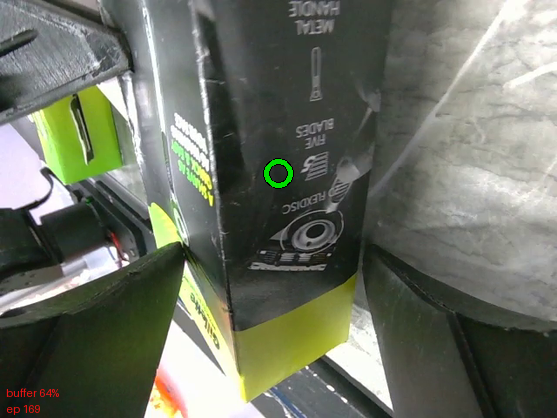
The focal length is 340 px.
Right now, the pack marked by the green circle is 2.4 in from the gripper tips.
